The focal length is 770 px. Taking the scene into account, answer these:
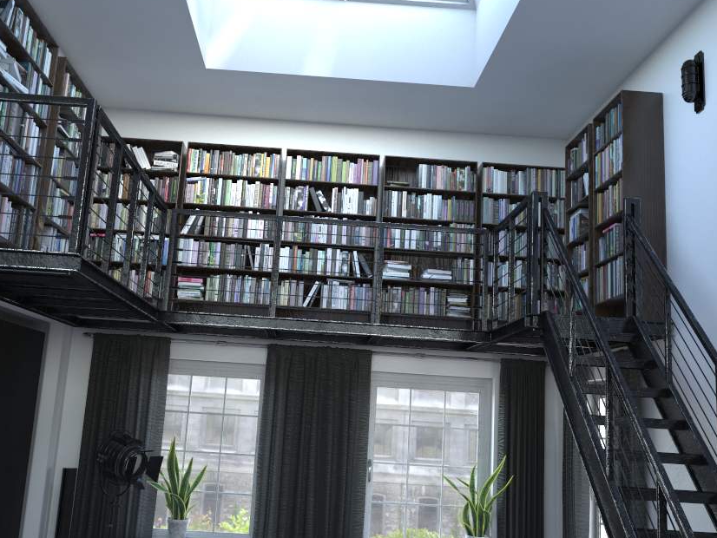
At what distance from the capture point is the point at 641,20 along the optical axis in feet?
17.2

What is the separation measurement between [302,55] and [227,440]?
343 cm

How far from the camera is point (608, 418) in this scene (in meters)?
3.86

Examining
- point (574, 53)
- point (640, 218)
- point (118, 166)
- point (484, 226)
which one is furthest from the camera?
point (484, 226)

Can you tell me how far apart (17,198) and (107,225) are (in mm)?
676

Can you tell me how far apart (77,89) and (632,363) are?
4.36 m

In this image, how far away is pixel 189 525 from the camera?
6.75 meters

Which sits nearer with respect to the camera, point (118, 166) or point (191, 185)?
point (118, 166)

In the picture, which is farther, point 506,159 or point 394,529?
point 506,159

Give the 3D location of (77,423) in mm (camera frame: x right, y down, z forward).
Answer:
(-2471, 1363, 6700)

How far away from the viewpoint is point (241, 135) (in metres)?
7.28

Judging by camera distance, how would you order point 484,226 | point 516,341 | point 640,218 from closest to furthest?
point 640,218
point 516,341
point 484,226

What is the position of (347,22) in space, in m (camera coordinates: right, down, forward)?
(-0.09, -2.06, 6.43)

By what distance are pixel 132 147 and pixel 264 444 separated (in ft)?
9.61

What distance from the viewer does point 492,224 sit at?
699cm

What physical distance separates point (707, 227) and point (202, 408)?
443 cm

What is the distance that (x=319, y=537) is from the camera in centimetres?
658

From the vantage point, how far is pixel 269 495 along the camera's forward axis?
6.58m

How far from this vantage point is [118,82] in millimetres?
6625

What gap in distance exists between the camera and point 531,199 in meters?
5.21

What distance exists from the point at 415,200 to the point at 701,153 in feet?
8.86

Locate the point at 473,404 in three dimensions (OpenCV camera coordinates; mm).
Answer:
(1054, 1246, 7116)

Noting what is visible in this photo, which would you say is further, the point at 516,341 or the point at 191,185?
the point at 191,185
